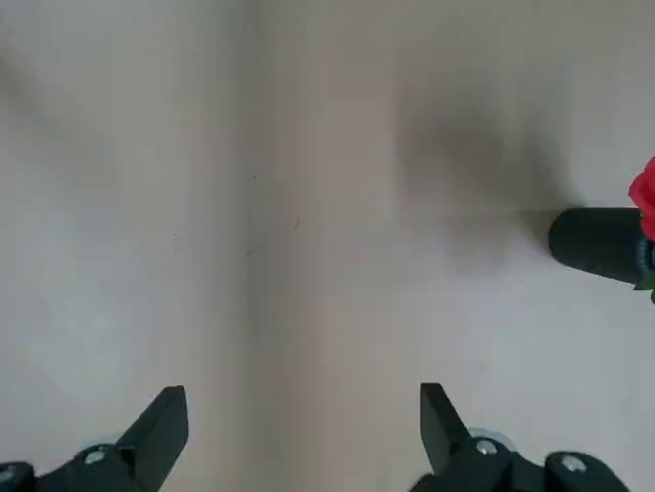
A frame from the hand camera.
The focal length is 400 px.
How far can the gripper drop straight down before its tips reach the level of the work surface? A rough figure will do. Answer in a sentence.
The tips are 0.48 m up.

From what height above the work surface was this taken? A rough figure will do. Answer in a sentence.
It's 0.63 m up.

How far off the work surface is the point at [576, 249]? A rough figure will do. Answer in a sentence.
It's 0.07 m up.

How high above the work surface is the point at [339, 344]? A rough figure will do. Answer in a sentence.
It's 0.00 m up.

